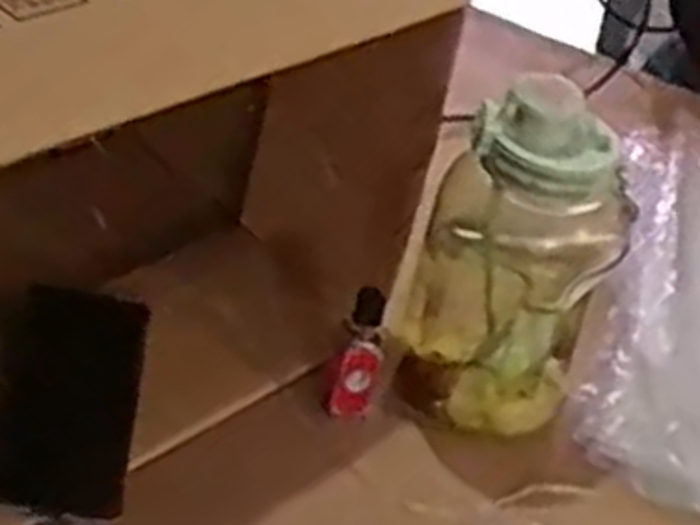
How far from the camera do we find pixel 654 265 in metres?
0.942

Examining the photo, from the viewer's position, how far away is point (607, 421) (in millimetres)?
819

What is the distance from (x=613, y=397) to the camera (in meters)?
0.830

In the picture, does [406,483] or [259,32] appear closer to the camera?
[406,483]

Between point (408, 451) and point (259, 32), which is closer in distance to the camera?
point (408, 451)

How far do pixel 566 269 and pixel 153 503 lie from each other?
0.875 ft

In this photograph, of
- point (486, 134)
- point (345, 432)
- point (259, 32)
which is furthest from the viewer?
point (259, 32)

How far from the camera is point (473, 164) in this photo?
739 millimetres

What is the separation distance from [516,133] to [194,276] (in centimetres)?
24.8

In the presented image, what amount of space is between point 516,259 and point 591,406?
0.143m

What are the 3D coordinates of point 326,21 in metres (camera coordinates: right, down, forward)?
(-0.016, -0.168, 0.917)

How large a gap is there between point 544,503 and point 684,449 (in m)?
0.103

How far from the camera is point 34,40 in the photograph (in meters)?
0.617

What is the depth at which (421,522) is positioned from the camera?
768mm

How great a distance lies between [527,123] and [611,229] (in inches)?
3.36

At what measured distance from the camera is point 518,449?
80.0cm

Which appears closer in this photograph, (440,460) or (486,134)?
(486,134)

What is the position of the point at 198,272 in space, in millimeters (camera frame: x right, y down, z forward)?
(-99, 7, 851)

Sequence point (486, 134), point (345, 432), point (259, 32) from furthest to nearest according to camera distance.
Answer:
point (259, 32), point (345, 432), point (486, 134)

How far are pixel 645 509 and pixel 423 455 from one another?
0.437ft

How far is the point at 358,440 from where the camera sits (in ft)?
2.569

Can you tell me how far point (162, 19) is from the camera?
85.6 cm

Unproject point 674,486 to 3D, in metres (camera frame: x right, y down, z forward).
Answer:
(0.192, 0.133, 0.788)
